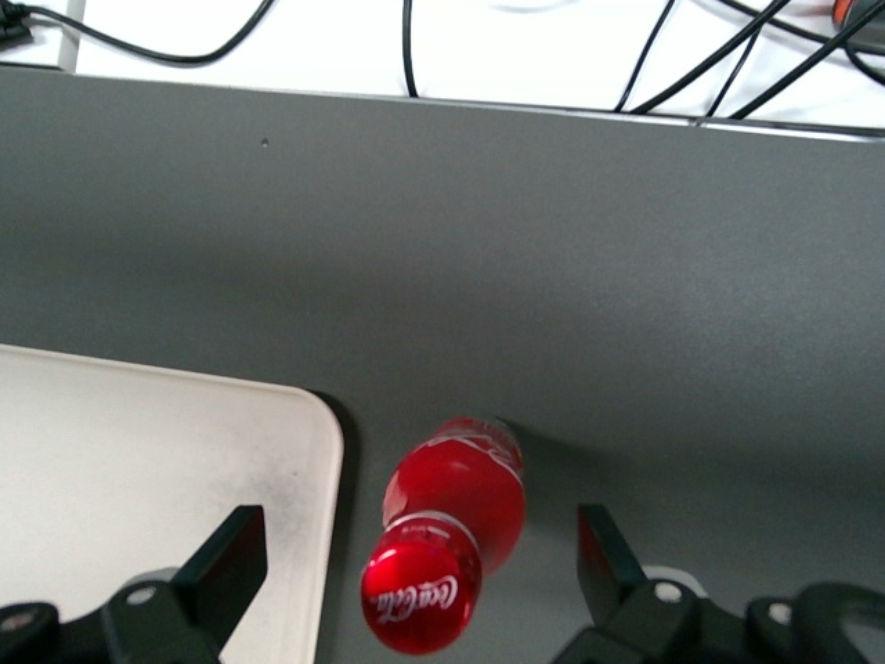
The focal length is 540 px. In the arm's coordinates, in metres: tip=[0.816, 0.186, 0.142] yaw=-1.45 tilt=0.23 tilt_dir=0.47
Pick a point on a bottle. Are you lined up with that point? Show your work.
Bottle: at (415, 551)
Going straight down, the gripper lands at: (415, 515)
Gap right in the picture ≈ 0.005 m
Gap up in the picture ≈ 0.000 m
Picture right, in the arm's axes = (cos(yaw), sin(yaw)) = (cos(-1.45), sin(-1.45)) = (0.121, -0.993)
Picture up, in the arm's axes = (-sin(yaw), cos(yaw)) = (0.993, 0.121)
Move = gap right × picture right + gap up × picture up = 0.005 × (0.121, -0.993) + 0.000 × (0.993, 0.121) = (0.001, -0.005) m
New position = tip + move = (0.816, 0.186) + (0.001, -0.005) = (0.817, 0.181) m
Distance to move = √(0.001² + (-0.005)²) = 0.005 m
Lined up (within 0.02 m)? 0.005 < 0.02, so yes
